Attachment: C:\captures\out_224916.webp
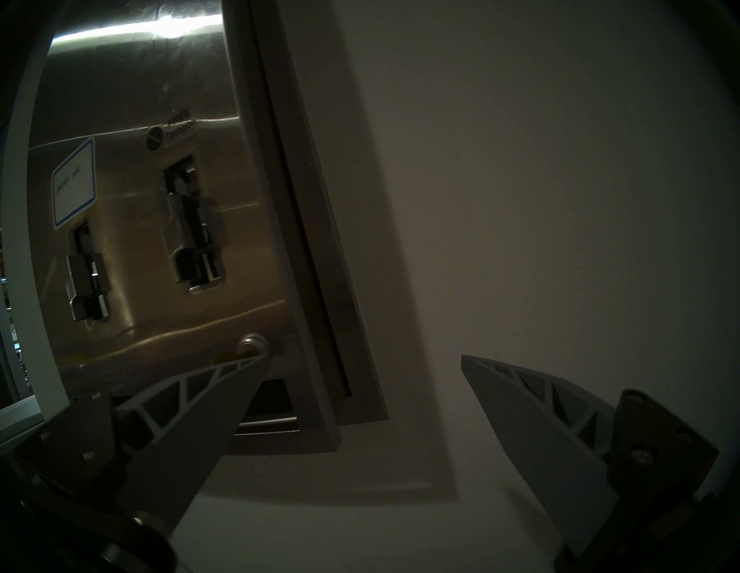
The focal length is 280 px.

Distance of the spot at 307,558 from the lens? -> 0.262 m
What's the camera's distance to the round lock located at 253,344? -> 0.165 m
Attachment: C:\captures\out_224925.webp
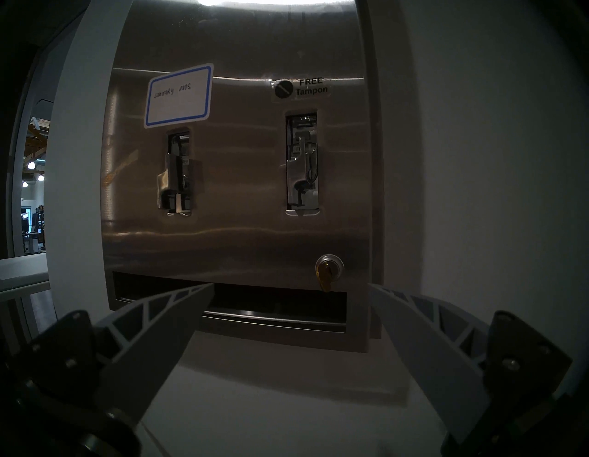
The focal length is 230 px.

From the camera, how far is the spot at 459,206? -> 0.212 m
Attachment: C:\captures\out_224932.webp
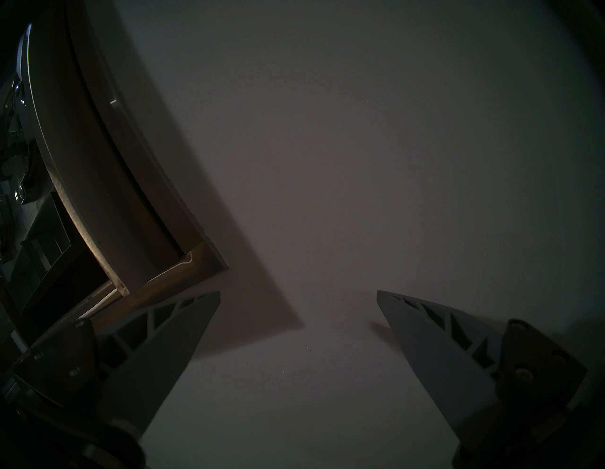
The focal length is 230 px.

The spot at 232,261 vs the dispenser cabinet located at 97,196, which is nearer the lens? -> the dispenser cabinet located at 97,196
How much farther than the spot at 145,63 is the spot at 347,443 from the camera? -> 0.110 m
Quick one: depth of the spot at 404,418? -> 0.217 m
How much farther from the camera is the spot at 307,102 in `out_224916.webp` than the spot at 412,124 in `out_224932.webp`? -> 0.071 m
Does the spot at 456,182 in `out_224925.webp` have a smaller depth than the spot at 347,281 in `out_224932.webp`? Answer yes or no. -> no
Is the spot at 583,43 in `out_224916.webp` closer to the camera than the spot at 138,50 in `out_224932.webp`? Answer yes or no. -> no
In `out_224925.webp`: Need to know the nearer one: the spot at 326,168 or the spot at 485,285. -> the spot at 326,168
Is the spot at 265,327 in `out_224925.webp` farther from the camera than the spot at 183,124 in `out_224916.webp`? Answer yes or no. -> yes
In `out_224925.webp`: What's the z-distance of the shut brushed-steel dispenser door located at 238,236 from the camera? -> 0.203 m
